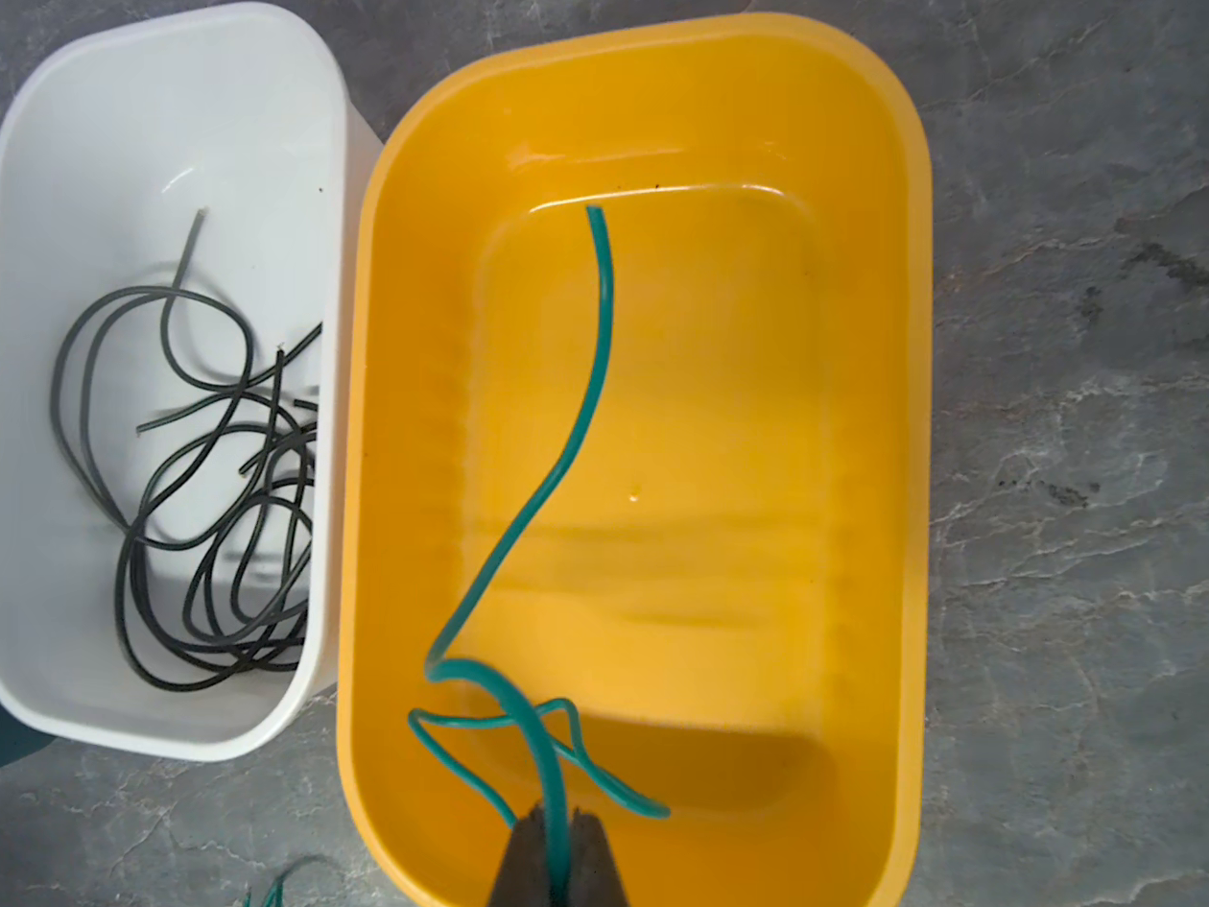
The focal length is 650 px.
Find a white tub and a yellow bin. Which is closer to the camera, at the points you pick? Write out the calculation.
White tub: at (180, 112), depth ≈ 27.2 cm
Yellow bin: at (705, 596), depth ≈ 23.3 cm
Comparison: 23.3 < 27.2
Closer to the camera: yellow bin
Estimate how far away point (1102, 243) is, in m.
0.21
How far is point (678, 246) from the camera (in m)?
0.24
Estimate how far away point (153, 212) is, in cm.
30.4
